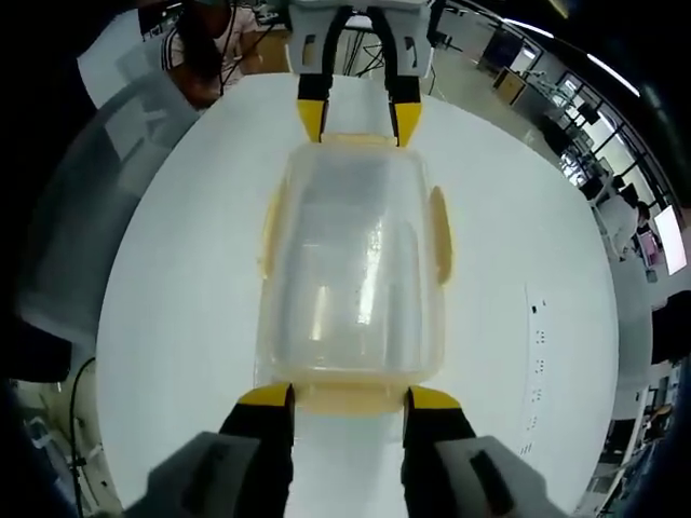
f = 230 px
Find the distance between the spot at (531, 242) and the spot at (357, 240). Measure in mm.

Approximately 318 millimeters.

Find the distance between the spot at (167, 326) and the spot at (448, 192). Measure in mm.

Approximately 383 millimeters.

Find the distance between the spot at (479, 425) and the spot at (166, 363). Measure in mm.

Approximately 346 millimeters.

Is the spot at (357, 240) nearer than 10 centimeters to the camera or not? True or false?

False.

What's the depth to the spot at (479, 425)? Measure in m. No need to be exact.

Approximately 0.19 meters.

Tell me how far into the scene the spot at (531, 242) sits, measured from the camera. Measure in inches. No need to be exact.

Approximately 11 inches.

